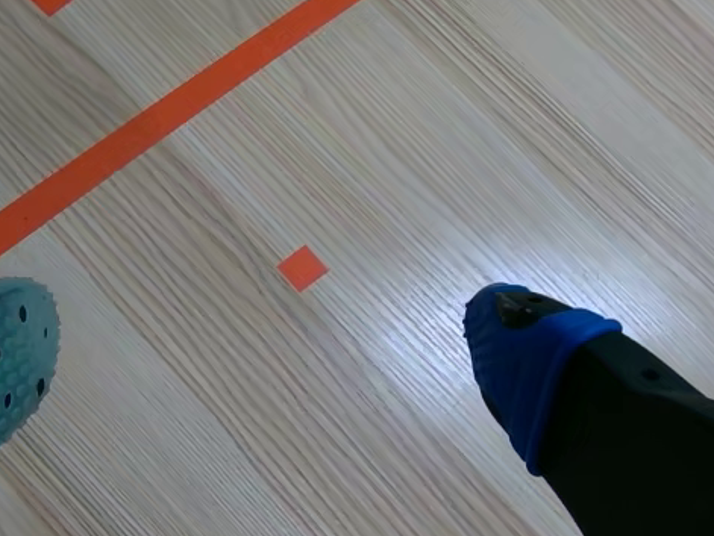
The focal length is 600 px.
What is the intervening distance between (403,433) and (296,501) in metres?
0.065

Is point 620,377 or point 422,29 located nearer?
point 620,377

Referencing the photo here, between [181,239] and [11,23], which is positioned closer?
[181,239]

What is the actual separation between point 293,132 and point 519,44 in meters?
0.174

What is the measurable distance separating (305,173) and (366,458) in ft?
0.551

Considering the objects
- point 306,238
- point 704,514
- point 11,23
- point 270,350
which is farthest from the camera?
point 11,23

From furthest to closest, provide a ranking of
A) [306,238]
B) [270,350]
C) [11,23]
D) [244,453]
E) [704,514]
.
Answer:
1. [11,23]
2. [306,238]
3. [270,350]
4. [244,453]
5. [704,514]

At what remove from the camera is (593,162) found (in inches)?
15.39

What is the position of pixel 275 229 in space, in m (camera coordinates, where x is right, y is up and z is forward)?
(-0.047, 0.022, 0.341)

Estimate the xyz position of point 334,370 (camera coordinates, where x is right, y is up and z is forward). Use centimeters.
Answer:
(-1.2, -5.5, 31.6)

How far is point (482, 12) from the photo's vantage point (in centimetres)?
42.6

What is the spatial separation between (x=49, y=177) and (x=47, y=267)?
0.184 ft

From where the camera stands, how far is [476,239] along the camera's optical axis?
358 mm

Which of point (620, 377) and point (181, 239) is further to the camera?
point (181, 239)

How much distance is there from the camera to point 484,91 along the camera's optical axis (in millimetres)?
400

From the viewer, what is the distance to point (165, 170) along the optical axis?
34.5 cm

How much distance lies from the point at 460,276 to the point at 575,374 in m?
0.257

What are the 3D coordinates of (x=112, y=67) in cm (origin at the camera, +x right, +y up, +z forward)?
(-15.4, 12.7, 36.7)

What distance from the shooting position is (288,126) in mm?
369

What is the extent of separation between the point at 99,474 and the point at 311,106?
24.5 centimetres

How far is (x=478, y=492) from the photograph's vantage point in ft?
0.992

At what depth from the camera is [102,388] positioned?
294mm

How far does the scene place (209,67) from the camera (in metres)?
0.377
